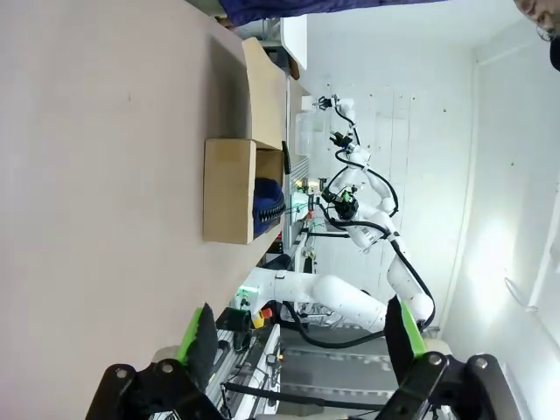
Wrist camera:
Question: If you measured from the camera, would the spot at (398, 176) or the box @ (229, 192) be closer?
Answer: the box @ (229, 192)

Question: Camera-to-spot at (377, 95) range?
Answer: 10 feet

Question: the pouch @ (269, 199) vs the spot at (444, 71), which is further away
Answer: the spot at (444, 71)

Question: Say whether the spot at (100, 252) is located less than 0.5 feet from the camera that shot this. Write 1 for yes and 0 for no.
Answer: 0

Question: Can you tell how far the spot at (501, 157) is from the camera?
Answer: 8 feet

Question: In this picture, how far from the camera is the spot at (502, 43)?
Answer: 7 feet

